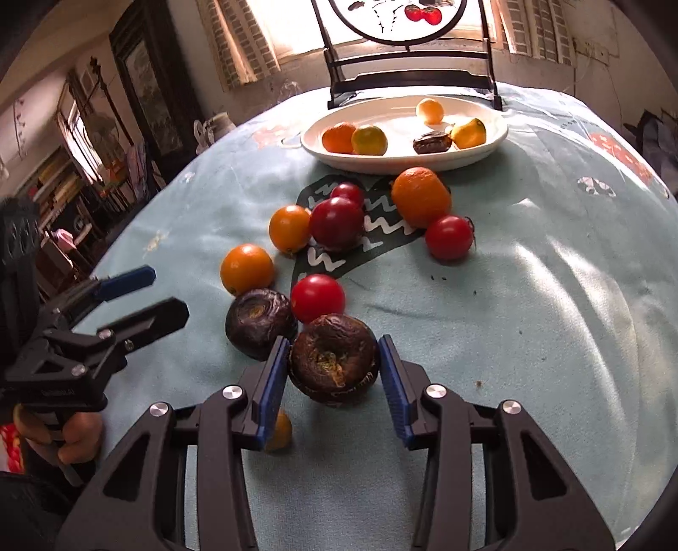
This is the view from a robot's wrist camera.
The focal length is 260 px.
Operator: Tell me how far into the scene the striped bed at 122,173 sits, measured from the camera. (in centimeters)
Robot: Can't see any striped bed
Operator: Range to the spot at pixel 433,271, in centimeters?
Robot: 16.0 cm
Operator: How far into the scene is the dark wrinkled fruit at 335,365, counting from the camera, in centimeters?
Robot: 10.5 cm
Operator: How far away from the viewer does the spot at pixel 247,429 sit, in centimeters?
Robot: 6.4 cm
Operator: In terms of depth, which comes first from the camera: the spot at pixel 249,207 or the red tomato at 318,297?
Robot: The red tomato at 318,297
